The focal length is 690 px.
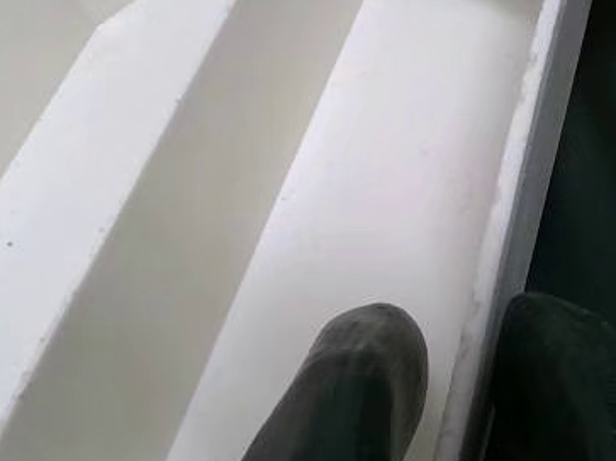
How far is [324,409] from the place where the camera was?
0.222ft

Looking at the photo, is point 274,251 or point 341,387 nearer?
point 341,387

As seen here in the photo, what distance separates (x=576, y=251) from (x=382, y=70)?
7.7 cm

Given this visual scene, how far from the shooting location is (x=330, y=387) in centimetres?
7.1

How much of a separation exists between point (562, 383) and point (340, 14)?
152 mm

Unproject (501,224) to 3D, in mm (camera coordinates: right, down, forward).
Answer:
(28, -1, 97)

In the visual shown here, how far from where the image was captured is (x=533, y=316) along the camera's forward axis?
81 millimetres

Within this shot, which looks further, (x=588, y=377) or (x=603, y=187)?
(x=603, y=187)

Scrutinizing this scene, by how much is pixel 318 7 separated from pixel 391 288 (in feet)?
0.282

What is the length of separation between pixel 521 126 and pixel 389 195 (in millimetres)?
57

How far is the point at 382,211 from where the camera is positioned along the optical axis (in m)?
0.168

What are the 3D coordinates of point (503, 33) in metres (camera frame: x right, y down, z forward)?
(0.054, -0.054, 0.191)

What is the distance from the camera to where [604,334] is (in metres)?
0.076

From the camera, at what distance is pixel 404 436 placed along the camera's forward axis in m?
0.074

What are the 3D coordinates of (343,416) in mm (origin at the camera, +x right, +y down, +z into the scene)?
(3, 18, 67)

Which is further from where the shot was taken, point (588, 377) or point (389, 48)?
point (389, 48)

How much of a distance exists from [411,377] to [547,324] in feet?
0.058

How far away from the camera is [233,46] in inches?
7.12

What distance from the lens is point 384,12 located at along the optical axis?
0.672 ft

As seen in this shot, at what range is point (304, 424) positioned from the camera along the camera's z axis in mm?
67

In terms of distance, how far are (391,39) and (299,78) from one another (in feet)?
0.102
